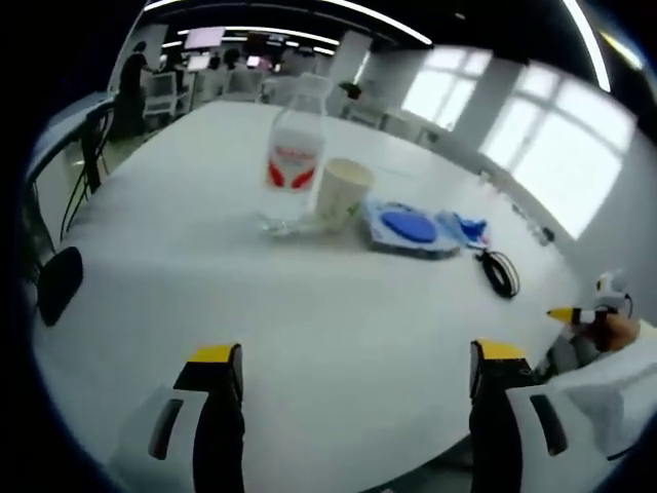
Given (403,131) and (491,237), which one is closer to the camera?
(491,237)

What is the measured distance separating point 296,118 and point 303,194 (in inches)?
3.18

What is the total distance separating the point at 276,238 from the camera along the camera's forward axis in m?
0.243

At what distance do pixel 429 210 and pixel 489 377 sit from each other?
1.445ft

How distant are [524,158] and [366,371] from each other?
279.9 centimetres

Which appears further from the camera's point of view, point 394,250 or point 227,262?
point 394,250

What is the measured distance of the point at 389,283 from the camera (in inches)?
10.06

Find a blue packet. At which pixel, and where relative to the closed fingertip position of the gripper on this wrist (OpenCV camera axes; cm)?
[470, 227], offset (27.3, -10.7, 31.1)

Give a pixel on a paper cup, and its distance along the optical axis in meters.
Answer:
(342, 192), 0.235 meters

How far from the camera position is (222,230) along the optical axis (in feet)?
0.722

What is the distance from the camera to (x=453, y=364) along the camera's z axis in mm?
200

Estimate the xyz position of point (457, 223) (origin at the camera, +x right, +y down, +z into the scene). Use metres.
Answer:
(0.214, -0.059, 0.396)

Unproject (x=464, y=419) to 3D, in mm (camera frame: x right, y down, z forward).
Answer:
(117, 171, 151)

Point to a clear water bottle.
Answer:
[295,160]

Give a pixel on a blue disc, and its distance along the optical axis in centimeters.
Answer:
[409,227], 34.2 centimeters

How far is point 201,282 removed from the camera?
0.168 meters

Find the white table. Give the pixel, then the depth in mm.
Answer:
[205, 276], 174 mm

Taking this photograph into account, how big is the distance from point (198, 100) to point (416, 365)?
392.8 centimetres

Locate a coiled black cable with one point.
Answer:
(498, 274)

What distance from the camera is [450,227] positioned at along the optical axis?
0.391 m

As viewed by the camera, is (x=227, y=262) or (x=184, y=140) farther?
(x=184, y=140)

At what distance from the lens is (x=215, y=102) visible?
667 millimetres

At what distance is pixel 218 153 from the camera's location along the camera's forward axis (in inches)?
13.33
